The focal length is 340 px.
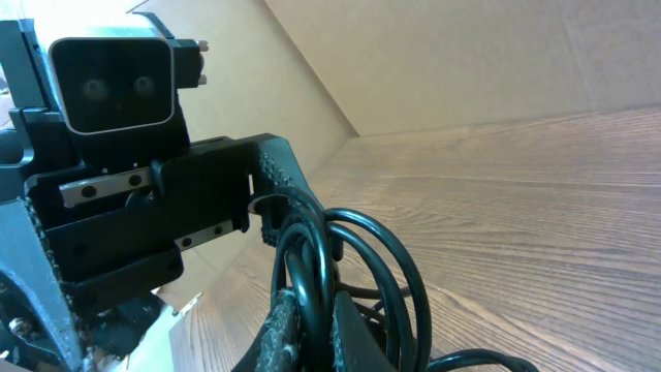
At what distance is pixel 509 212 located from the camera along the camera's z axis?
0.48 meters

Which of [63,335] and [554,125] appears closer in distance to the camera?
[63,335]

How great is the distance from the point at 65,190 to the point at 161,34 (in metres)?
0.08

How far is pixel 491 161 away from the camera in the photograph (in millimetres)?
598

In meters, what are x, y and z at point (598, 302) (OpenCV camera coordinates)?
(0.269, 0.117, 0.331)

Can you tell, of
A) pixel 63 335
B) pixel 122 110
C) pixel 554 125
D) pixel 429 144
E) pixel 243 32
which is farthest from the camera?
pixel 243 32

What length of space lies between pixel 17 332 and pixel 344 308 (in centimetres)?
13.1

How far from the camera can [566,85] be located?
530 mm

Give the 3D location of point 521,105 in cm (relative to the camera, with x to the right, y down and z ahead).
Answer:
(35.4, -14.4, 61.1)

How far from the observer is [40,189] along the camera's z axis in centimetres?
14.0

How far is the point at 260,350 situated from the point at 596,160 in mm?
556

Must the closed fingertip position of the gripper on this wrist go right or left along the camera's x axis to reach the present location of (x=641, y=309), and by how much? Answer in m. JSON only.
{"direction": "right", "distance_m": 0.289}

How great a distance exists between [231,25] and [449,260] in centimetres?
87.3

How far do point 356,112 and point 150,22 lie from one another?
903 mm

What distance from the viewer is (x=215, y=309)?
0.83 m

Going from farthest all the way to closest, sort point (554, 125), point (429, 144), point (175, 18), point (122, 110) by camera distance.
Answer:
point (175, 18) > point (429, 144) > point (554, 125) > point (122, 110)

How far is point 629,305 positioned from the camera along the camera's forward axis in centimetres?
31.4

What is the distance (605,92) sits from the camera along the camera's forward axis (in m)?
0.50

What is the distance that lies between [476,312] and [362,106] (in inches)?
27.21

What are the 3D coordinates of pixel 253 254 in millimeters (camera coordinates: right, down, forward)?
(-205, 193, 925)

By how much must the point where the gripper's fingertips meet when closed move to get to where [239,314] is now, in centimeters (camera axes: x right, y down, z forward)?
(-19.6, 25.3, 64.6)

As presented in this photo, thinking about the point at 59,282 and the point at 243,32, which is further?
the point at 243,32

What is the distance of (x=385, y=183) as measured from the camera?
76.9 cm

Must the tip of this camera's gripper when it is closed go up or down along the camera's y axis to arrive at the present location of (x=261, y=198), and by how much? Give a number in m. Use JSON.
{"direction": "up", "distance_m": 0.027}

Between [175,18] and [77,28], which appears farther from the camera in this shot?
[175,18]

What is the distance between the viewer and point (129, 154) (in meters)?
0.16

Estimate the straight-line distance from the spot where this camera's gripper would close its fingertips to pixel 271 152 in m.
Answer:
0.10
